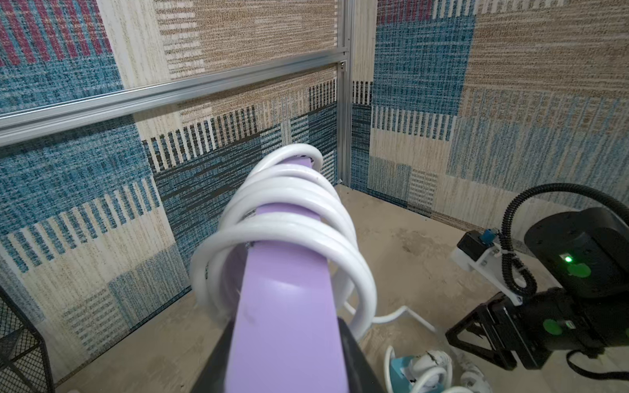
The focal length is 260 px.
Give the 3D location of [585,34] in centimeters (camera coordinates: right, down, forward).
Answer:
(44.1, -25.1, 46.9)

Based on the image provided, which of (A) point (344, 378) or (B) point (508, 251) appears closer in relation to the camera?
(A) point (344, 378)

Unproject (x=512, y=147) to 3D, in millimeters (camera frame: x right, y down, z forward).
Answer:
(411, -100, 597)

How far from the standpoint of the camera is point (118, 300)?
1.428 ft

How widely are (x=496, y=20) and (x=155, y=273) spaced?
790mm

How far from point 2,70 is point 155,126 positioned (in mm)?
178

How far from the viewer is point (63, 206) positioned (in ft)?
1.103

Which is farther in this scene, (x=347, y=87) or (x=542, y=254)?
(x=347, y=87)

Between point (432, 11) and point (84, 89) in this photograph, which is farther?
point (432, 11)

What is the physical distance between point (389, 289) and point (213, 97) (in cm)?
48.9

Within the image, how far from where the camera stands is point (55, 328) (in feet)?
1.208

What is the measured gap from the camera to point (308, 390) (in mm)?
66

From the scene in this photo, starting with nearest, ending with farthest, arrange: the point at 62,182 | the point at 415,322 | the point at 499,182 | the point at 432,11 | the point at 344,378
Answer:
the point at 344,378 → the point at 62,182 → the point at 415,322 → the point at 432,11 → the point at 499,182

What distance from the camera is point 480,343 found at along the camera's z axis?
0.402 metres

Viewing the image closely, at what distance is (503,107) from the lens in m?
0.576

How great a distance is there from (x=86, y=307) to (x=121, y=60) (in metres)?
0.365

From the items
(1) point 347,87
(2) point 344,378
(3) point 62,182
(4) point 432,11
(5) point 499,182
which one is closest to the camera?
(2) point 344,378

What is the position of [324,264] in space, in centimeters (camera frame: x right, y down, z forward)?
(0.3, 2.4, 10.1)

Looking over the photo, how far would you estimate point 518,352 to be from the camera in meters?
0.343

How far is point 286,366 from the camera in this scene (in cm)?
7.0

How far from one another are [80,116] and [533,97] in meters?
0.756

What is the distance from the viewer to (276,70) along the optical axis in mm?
542

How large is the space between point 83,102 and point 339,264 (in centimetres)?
38.1
